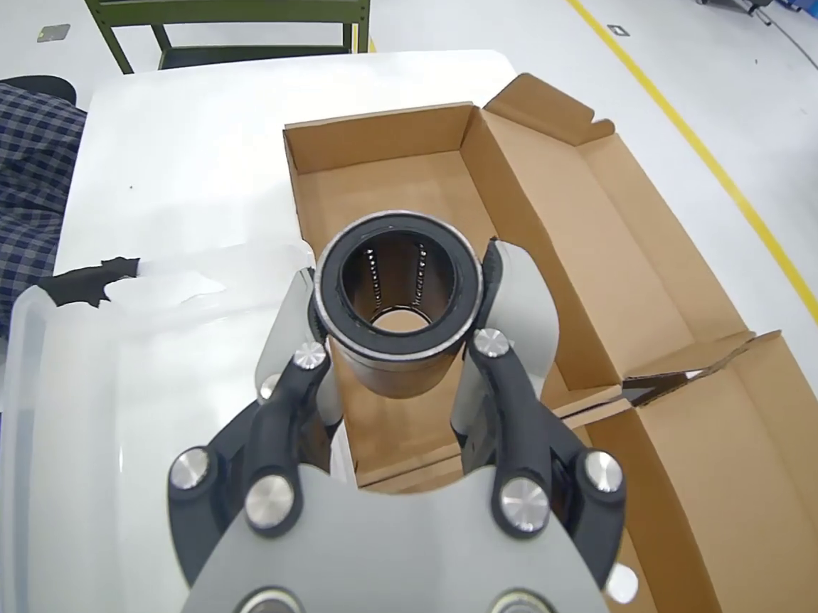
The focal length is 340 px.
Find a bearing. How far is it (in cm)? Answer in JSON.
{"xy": [395, 362], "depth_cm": 9.7}
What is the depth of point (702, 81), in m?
1.672
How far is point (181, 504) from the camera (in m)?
0.062
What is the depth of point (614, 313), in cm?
29.0
